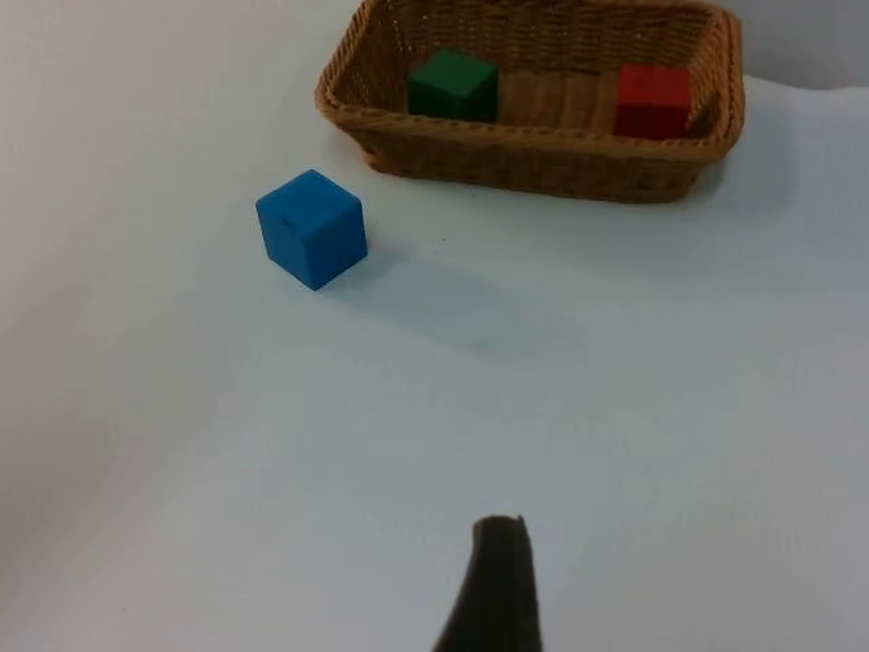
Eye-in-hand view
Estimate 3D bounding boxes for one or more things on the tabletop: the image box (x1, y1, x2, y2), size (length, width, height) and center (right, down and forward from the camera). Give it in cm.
- blue cube: [257, 170, 368, 289]; [5.2, 5.0, 4.9]; [-8.0, -6.0, 55.1] cm

